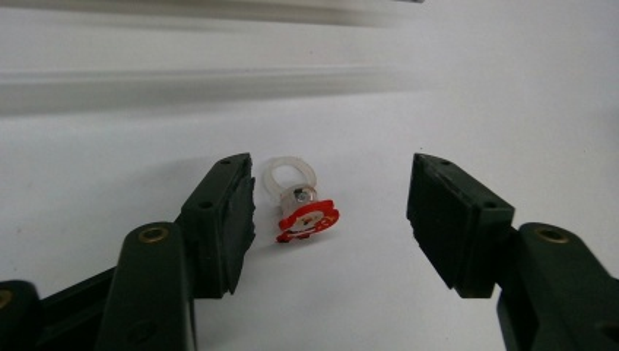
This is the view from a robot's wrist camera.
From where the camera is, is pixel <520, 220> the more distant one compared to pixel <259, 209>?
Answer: yes
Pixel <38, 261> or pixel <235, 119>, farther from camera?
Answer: pixel <235, 119>
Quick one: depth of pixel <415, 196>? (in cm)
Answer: 10.1
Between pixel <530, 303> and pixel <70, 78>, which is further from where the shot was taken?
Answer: pixel <70, 78>
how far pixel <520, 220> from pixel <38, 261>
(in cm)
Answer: 22.9
